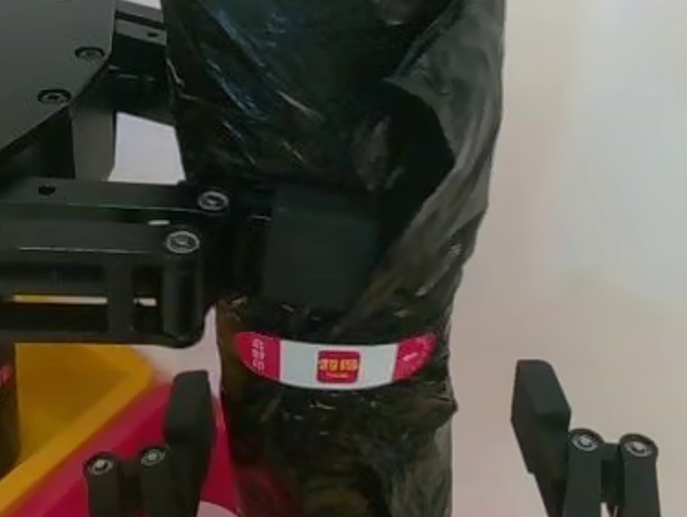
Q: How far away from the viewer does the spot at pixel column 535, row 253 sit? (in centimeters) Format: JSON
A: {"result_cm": 24.6}
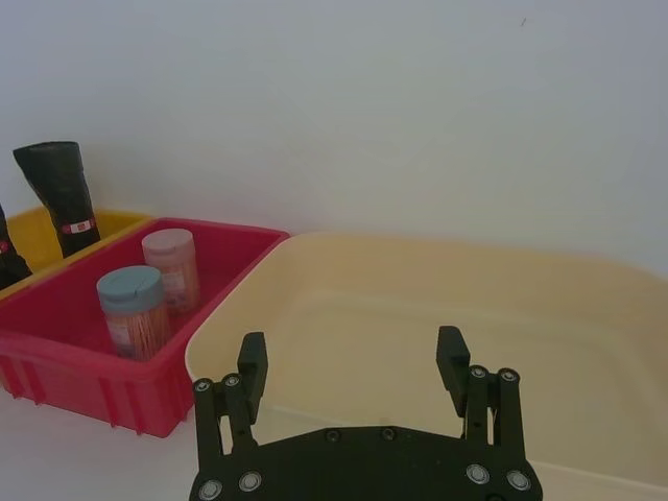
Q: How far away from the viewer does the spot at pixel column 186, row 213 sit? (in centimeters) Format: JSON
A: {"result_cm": 50.5}
